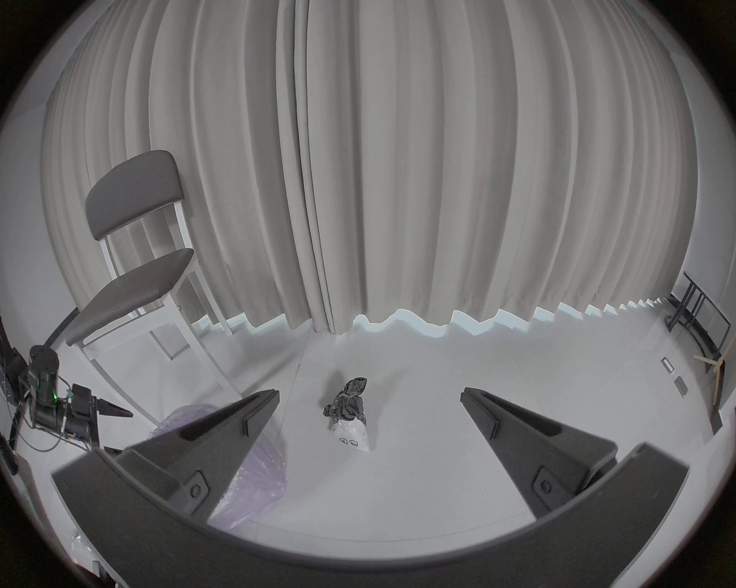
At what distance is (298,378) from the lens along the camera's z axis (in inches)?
24.25

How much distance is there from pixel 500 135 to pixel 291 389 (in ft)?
3.300

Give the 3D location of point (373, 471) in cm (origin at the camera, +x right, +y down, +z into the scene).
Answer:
(1.5, 42.6, 37.5)

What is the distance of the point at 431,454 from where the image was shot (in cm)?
39.9

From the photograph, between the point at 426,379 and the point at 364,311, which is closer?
the point at 426,379

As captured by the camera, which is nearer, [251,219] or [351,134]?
[351,134]

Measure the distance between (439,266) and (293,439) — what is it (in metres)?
0.683

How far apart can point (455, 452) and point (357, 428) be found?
0.864 feet

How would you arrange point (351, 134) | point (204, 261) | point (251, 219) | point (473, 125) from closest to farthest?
point (473, 125) < point (351, 134) < point (251, 219) < point (204, 261)

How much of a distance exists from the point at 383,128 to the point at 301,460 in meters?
0.893

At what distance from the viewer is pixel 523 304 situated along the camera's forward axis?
709 millimetres

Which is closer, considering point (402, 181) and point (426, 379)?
point (402, 181)

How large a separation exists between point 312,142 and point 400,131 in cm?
24.2

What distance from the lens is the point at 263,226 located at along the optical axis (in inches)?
22.00

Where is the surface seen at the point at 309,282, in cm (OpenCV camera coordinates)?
(-19.4, -4.1, 65.9)

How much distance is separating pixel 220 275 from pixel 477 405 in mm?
988

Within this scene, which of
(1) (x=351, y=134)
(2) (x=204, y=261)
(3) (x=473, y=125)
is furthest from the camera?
(2) (x=204, y=261)

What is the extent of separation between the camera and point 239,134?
430 mm

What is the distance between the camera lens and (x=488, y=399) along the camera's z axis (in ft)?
0.227

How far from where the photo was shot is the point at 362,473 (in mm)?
372

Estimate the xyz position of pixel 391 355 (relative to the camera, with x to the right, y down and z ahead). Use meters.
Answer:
(0.089, 0.217, 0.689)

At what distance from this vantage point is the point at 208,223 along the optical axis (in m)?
0.642

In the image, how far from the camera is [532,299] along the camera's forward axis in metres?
0.670
